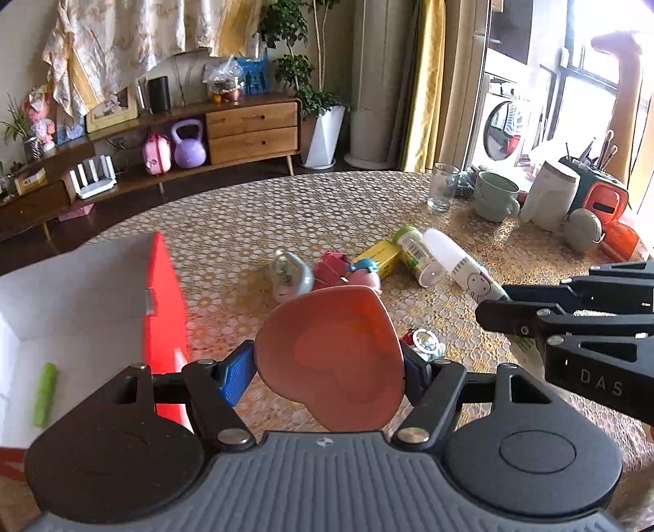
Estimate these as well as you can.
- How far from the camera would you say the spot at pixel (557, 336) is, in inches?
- 3.8 inches
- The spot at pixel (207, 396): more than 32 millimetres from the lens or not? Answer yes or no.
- yes
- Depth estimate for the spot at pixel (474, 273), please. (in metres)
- 0.164 metres
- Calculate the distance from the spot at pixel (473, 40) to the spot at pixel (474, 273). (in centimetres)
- 183.7 centimetres
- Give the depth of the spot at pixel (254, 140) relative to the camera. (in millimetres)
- 1532 millimetres
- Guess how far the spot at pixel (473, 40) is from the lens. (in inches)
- 47.2 inches
